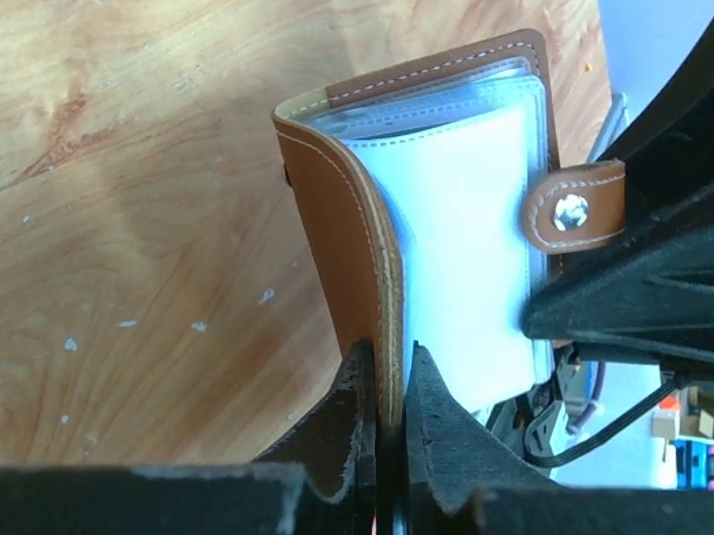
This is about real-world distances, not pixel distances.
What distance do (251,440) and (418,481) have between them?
11.6 cm

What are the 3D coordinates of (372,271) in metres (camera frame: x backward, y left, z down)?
(-0.117, -0.003, 0.001)

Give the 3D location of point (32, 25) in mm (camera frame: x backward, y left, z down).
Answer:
(-127, 66, -50)

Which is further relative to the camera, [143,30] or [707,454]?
[707,454]

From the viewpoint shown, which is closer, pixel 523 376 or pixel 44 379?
pixel 44 379

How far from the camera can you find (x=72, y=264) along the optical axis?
13.2 cm

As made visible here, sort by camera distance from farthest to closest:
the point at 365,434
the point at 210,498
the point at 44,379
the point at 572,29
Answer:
the point at 572,29 → the point at 44,379 → the point at 365,434 → the point at 210,498

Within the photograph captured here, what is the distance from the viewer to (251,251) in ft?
0.575

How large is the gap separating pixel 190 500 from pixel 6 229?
0.359ft

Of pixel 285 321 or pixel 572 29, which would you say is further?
pixel 572 29

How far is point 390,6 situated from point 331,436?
0.198 m

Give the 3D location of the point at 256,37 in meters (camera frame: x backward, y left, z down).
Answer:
(-0.178, 0.029, -0.068)

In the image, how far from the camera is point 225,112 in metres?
0.168

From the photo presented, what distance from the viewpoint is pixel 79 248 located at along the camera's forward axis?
0.134 meters

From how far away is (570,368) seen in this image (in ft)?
1.396

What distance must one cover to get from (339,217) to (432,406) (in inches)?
1.85

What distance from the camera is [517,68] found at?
0.464ft

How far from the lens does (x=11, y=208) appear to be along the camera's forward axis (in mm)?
123

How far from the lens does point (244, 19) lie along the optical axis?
0.570 ft

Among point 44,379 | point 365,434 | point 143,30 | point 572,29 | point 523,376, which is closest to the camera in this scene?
point 365,434

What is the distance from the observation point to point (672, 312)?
6.27 inches

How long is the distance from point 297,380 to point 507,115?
0.106 m

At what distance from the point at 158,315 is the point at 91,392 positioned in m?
0.024
